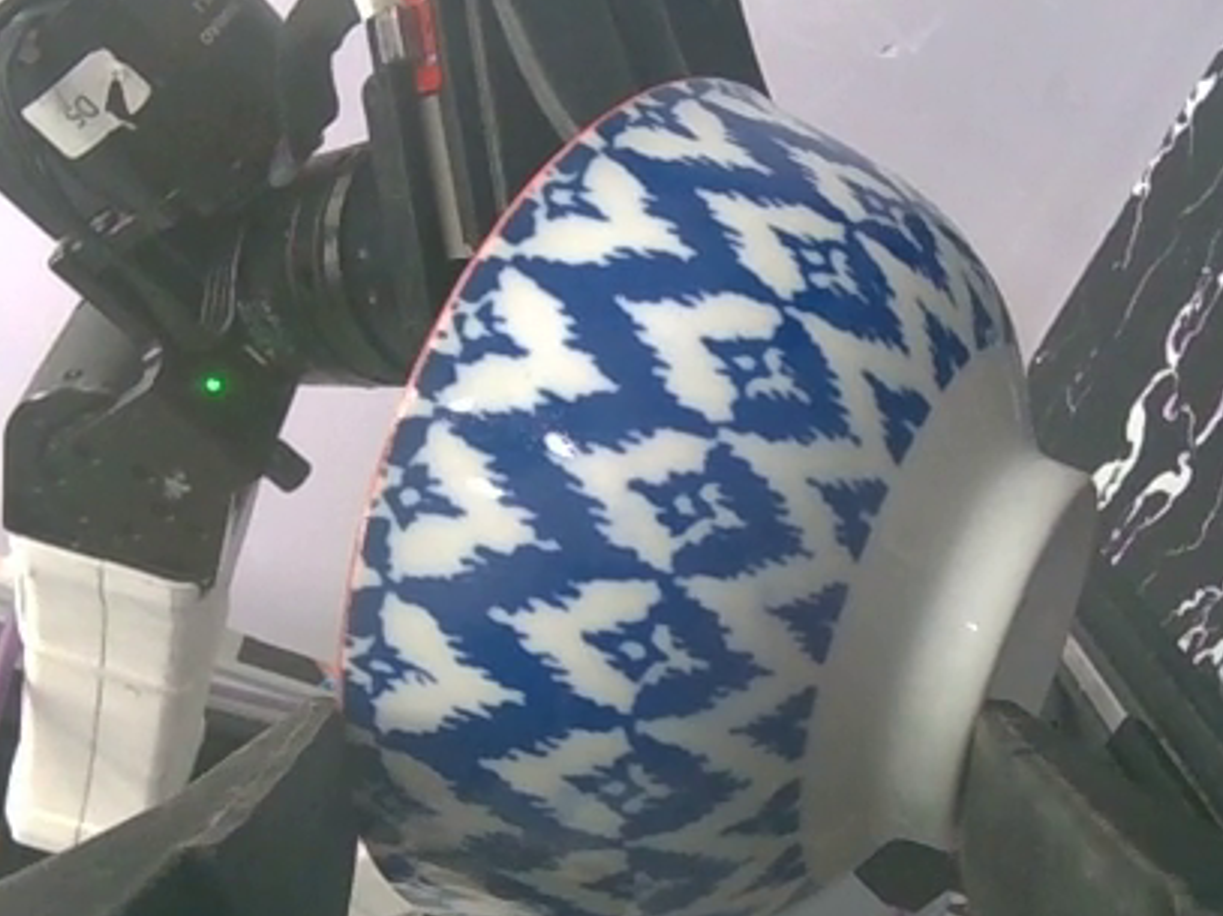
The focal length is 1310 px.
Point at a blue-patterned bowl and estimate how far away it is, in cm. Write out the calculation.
Position in the image: (641, 680)
Edge pixels: (413, 385), (963, 741)
Size in pixels = √((963 − 413)² + (741 − 385)²) = 655 px
Physical size ≈ 6.7 cm
Depth = focal length × physical size / size in pixels = 1310 × 6.7 / 655 = 13.4 cm
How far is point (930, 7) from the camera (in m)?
0.64
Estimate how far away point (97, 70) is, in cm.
26.1
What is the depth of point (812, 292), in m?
0.13
